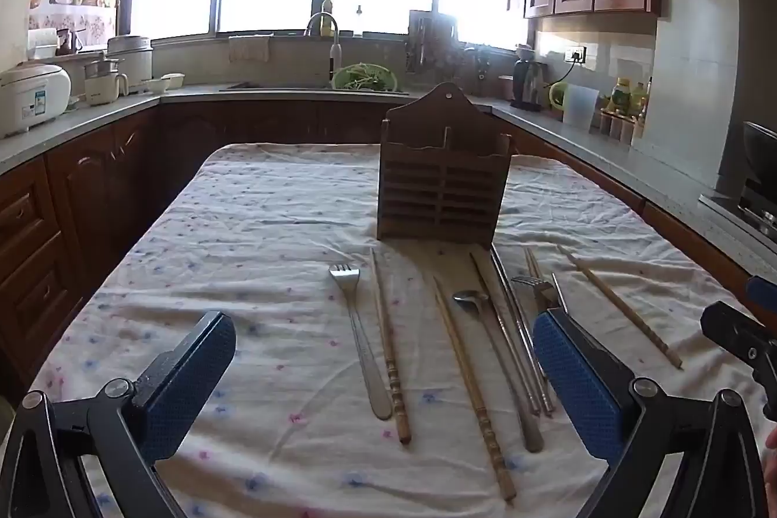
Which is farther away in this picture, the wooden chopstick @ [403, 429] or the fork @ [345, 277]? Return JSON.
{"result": "fork"}
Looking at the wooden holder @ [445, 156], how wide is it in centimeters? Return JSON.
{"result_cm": 14.4}
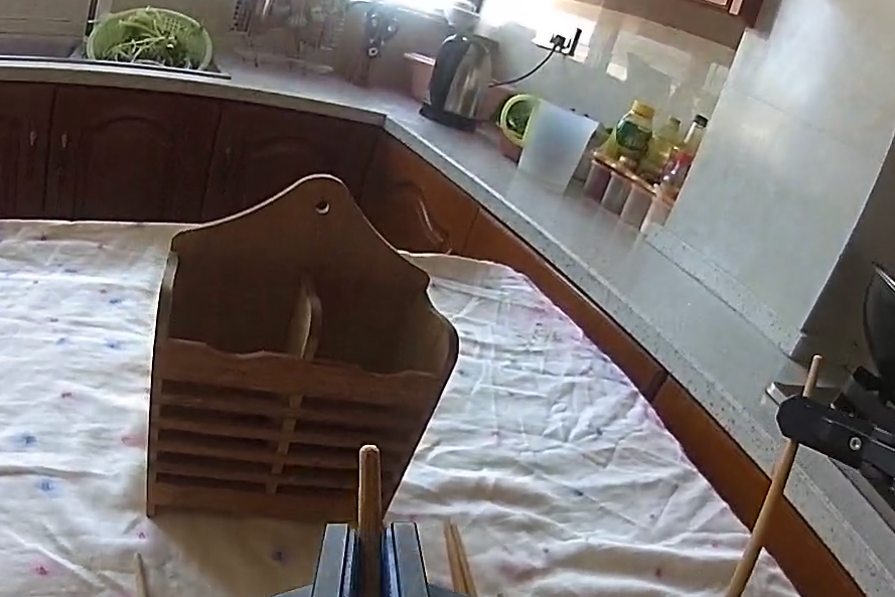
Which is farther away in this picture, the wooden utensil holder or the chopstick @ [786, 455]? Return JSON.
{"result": "wooden utensil holder"}
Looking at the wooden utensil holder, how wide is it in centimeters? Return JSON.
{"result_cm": 14.5}
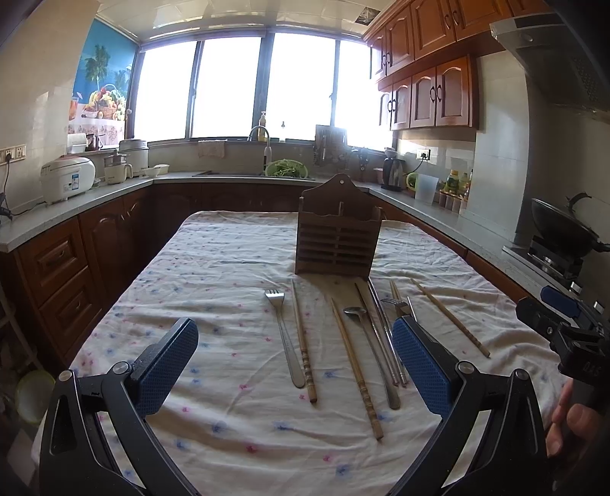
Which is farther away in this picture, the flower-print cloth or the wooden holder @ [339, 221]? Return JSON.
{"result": "wooden holder"}
